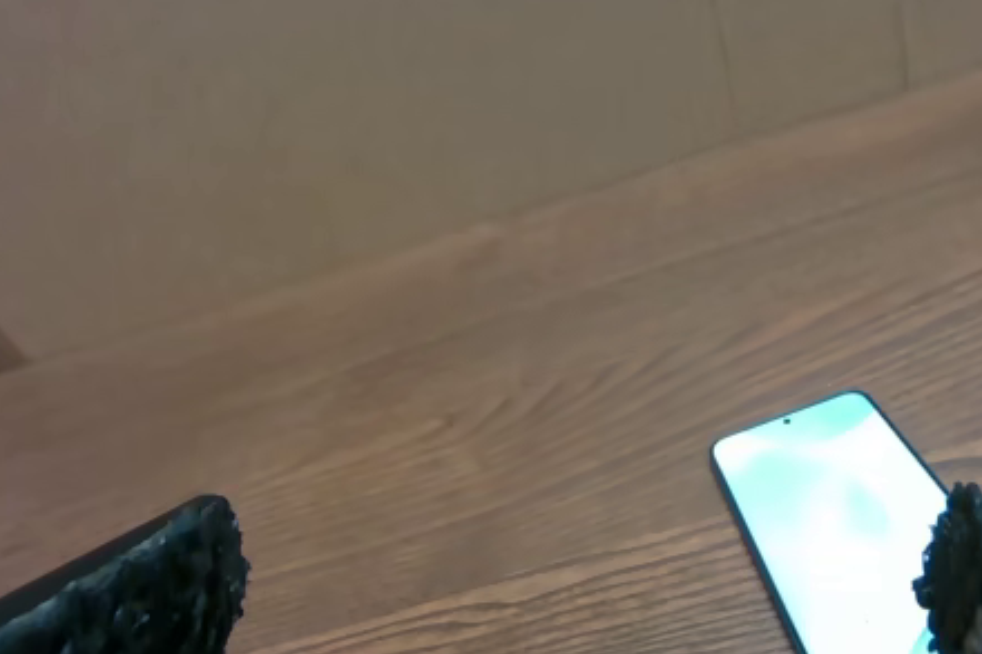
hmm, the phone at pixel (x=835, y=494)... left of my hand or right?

Right

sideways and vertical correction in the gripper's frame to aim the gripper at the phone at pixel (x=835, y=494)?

Right 0.093 m; down 0.127 m

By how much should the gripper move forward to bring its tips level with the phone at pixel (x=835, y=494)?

About 0.146 m

